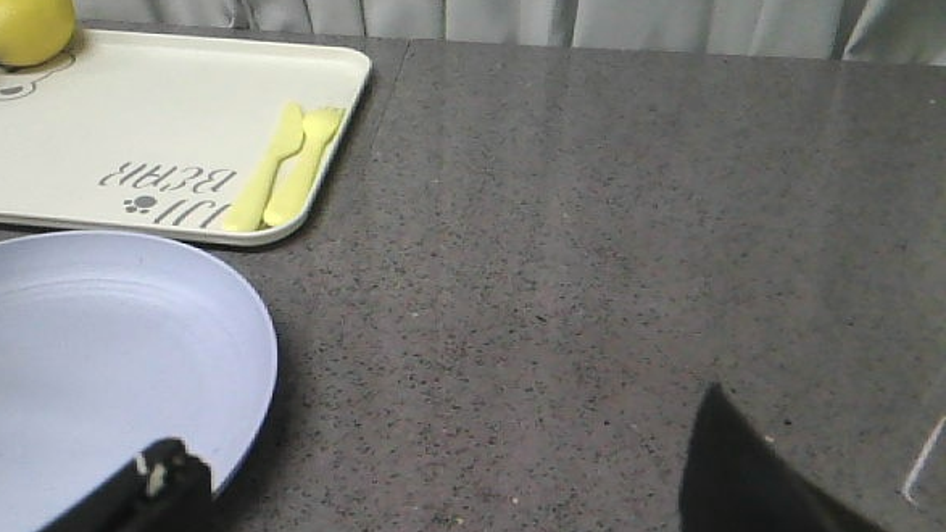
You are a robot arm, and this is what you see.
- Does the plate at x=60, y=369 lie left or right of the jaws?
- left
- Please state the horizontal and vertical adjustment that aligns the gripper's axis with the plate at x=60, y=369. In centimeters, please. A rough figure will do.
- left by 18 centimeters; down by 11 centimeters
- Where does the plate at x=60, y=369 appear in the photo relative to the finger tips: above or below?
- above
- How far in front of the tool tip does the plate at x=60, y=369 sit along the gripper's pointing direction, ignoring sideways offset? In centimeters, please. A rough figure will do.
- 25 centimeters
